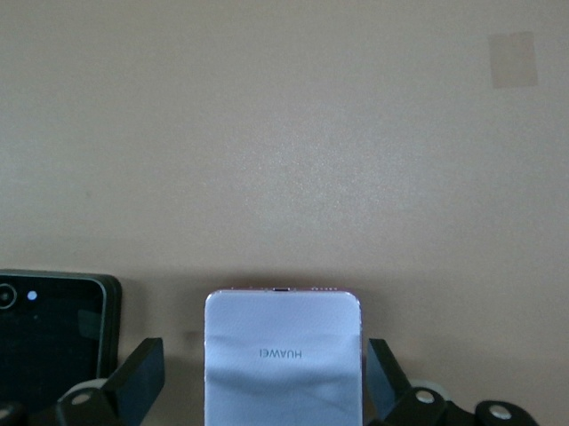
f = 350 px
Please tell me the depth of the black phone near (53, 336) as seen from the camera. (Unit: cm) About 16.8 cm.
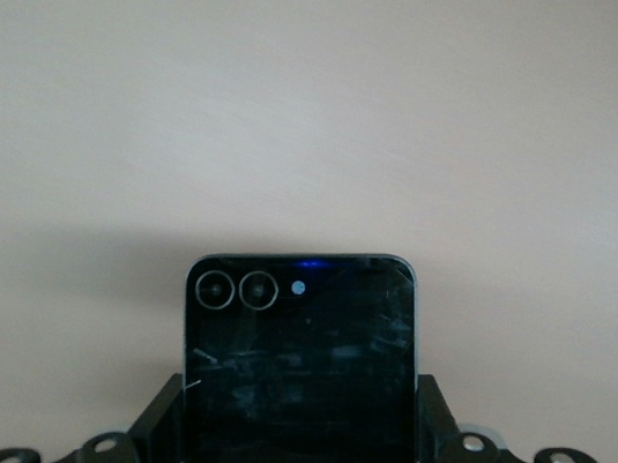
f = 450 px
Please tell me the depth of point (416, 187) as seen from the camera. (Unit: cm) About 23.7 cm.
